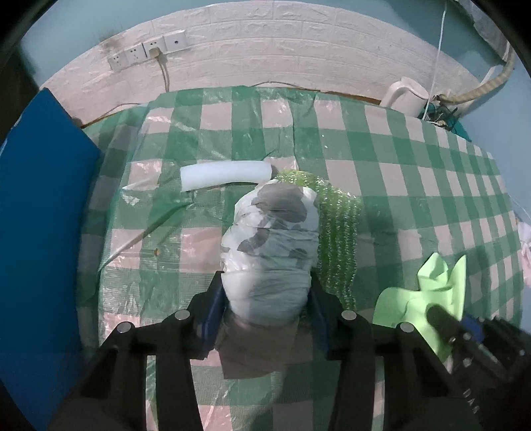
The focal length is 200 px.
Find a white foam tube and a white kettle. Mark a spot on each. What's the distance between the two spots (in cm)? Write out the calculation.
White foam tube: pixel (225, 174), depth ≈ 14.8 cm
White kettle: pixel (404, 96), depth ≈ 46.5 cm
Difference in the image plane ≈ 64.2 cm
Depth difference = 46.5 − 14.8 = 31.7 cm
Straight-line distance = √(difference in the image plane² + depth difference²) = √(64.2² + 31.7²) = 71.6 cm
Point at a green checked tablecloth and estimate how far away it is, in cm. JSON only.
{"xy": [414, 185], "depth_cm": 17.1}
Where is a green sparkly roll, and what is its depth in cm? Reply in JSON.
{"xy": [338, 232], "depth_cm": 14.5}
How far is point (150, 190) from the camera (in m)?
0.139
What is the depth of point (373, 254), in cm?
15.0
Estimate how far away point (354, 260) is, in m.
0.147
